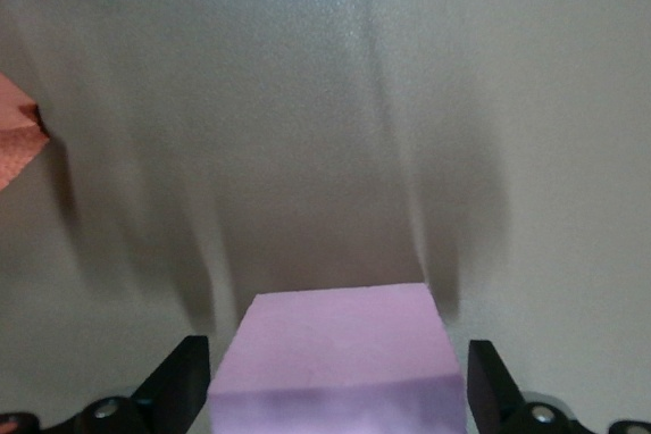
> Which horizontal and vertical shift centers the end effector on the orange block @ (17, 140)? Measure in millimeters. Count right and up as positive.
[-96, 82]
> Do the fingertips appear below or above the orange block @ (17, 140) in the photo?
below
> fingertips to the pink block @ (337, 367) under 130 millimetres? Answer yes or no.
yes
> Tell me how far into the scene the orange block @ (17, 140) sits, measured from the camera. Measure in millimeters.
132
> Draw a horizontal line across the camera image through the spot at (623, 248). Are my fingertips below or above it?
below
